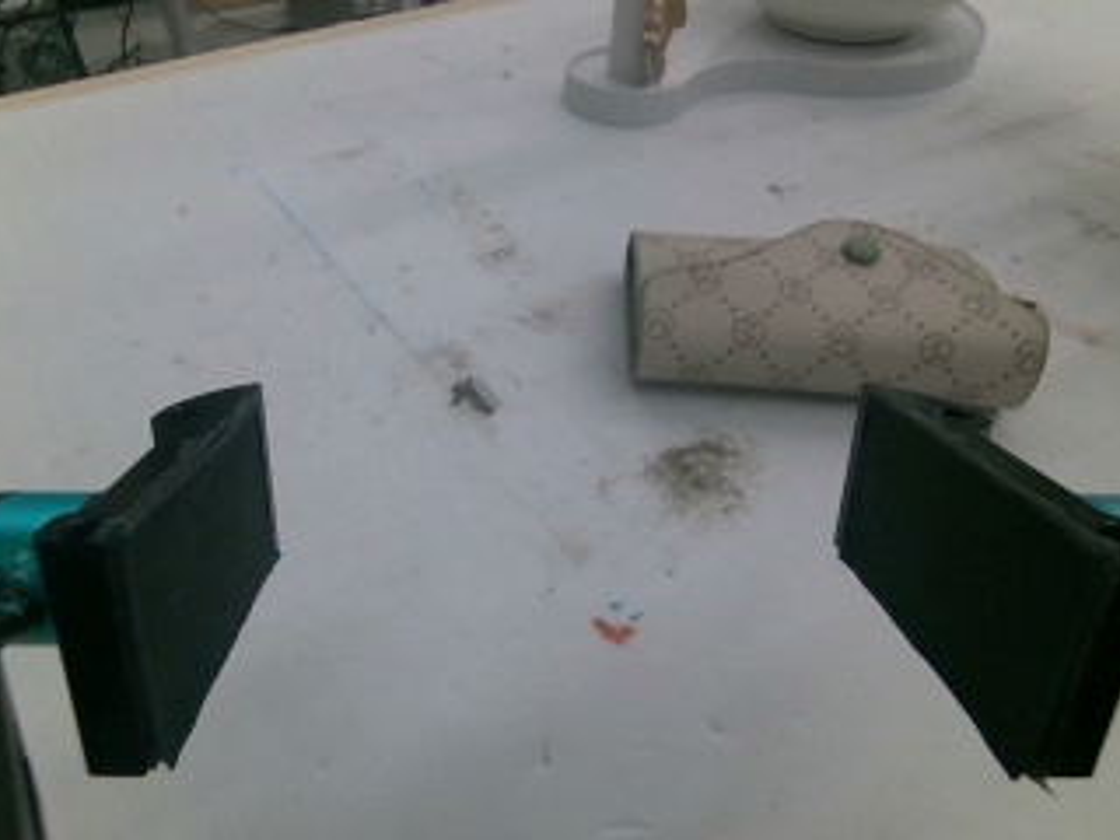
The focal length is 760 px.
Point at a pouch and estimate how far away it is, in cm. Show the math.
Location: (831, 316)
Edge pixels: (628, 289), (1046, 326)
Size in pixels = √((1046 - 628)² + (326 - 289)²) = 420 px
Actual size ≈ 11.0 cm
Distance from the camera = focal length × actual size / size in pixels = 760 × 11.0 / 420 = 19.9 cm
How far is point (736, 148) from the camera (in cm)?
32.8
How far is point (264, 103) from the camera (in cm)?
35.9
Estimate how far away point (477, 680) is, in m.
0.16
